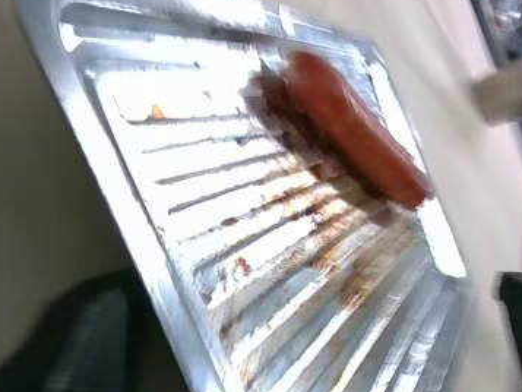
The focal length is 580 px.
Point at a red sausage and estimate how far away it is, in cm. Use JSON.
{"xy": [318, 87], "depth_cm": 17.2}
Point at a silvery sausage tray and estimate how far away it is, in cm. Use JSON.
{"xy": [310, 299], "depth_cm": 14.5}
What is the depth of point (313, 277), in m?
0.150
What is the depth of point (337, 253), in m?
0.171
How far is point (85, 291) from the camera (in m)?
0.081
